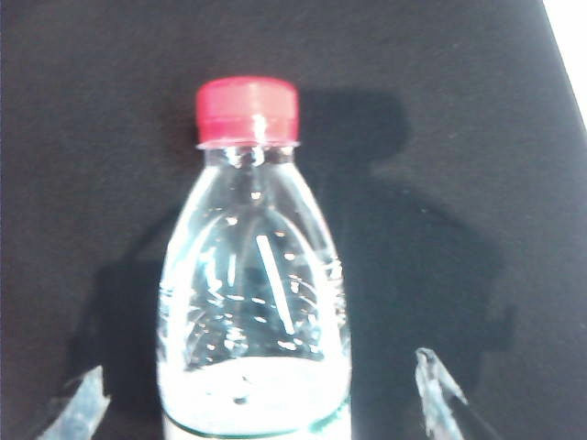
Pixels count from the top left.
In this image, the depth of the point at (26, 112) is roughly 164 millimeters.
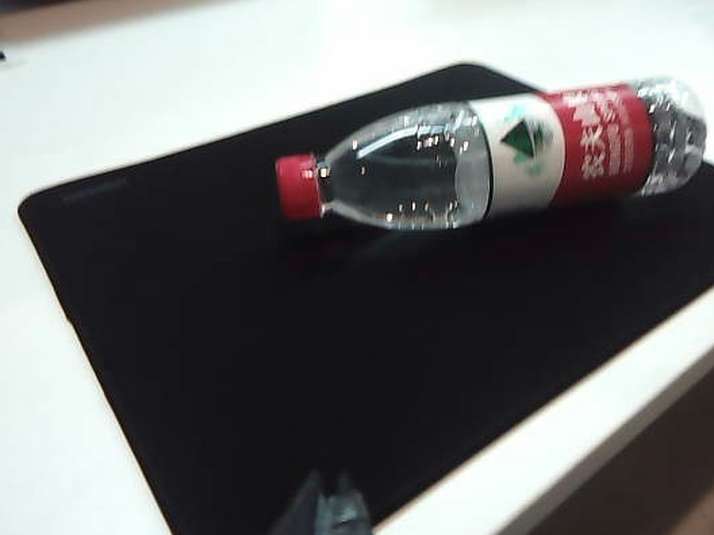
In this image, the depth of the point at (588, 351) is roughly 255 millimeters.
